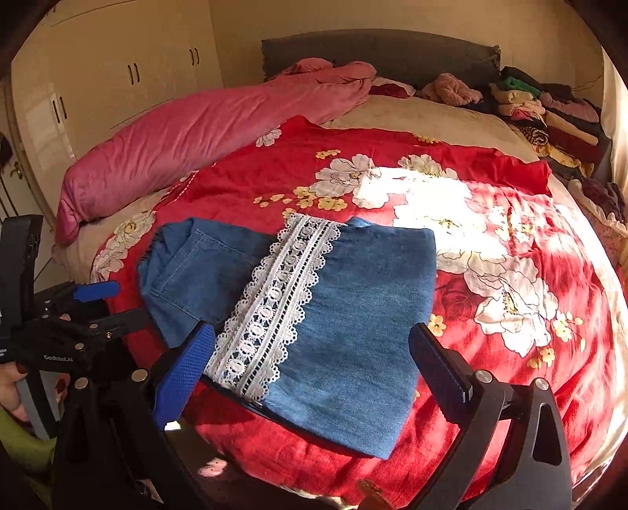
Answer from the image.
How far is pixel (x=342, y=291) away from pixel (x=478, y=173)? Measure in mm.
436 millimeters.
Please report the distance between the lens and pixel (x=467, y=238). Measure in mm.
279 millimeters.
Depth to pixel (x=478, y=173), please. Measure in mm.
406 millimeters.
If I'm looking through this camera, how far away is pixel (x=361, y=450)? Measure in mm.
131 millimeters.
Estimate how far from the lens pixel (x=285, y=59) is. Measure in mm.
1658 millimeters.
